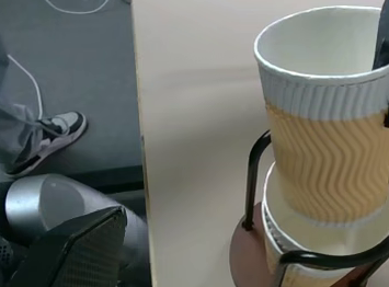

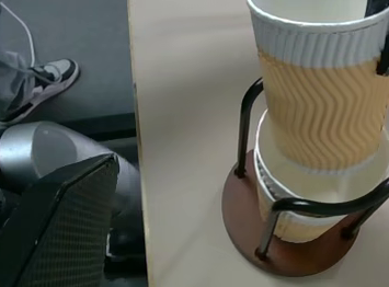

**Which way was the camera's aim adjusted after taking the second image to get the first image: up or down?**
up

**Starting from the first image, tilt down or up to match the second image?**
down

